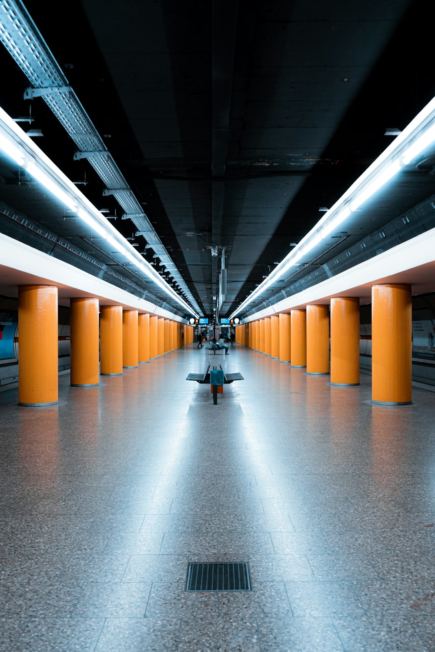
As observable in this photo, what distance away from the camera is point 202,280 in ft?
71.9

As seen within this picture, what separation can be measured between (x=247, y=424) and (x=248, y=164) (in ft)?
13.7

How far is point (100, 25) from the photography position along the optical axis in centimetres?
364

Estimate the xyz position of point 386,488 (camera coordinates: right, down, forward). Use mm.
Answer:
(1642, 1583, 4184)

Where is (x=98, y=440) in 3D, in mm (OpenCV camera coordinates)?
(-1708, 1646, 6164)

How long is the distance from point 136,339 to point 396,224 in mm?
13251

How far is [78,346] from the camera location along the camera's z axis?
1268cm

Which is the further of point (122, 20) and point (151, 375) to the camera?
point (151, 375)

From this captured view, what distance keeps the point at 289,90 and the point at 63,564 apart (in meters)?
4.83

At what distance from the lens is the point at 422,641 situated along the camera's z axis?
2076 mm

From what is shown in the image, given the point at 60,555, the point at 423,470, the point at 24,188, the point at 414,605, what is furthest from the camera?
the point at 24,188

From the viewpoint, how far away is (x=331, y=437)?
637 cm

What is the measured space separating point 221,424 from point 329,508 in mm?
3639

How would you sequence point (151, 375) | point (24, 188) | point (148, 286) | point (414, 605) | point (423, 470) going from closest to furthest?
point (414, 605), point (423, 470), point (24, 188), point (151, 375), point (148, 286)

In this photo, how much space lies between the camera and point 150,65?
4.17 m

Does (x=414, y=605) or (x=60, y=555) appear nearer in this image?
(x=414, y=605)

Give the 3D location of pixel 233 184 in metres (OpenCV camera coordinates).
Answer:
(0.28, -2.46, 7.43)

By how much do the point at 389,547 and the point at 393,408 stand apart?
20.8ft

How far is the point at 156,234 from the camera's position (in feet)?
36.8

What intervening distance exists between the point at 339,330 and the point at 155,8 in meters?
10.7

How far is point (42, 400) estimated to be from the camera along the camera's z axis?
9.32m

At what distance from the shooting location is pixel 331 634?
213 centimetres

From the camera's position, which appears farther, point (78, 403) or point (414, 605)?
point (78, 403)
